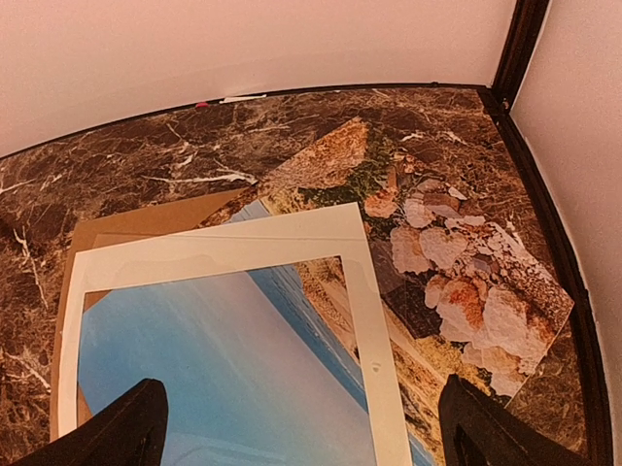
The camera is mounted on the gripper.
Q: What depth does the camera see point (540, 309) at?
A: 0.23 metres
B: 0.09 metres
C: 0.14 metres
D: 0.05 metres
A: A
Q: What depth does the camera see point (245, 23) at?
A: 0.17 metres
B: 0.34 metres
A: B
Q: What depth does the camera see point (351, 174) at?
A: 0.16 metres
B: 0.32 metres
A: B
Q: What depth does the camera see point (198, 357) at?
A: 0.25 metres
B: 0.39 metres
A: A
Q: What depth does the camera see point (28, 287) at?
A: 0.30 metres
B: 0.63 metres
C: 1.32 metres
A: A
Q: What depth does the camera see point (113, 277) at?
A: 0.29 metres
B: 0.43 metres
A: A
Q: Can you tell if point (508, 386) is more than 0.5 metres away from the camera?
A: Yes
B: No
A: B
